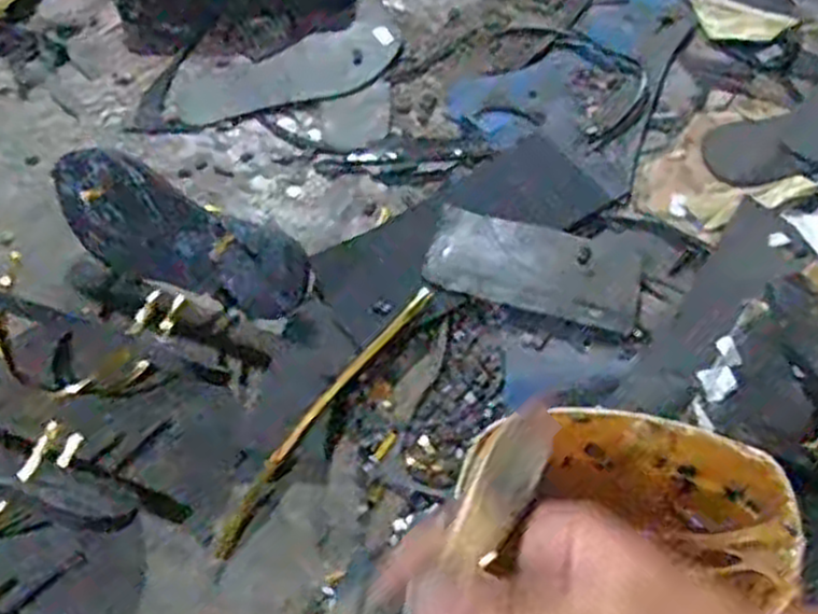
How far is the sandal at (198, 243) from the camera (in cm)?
73.1
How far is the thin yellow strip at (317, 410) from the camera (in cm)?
67.1
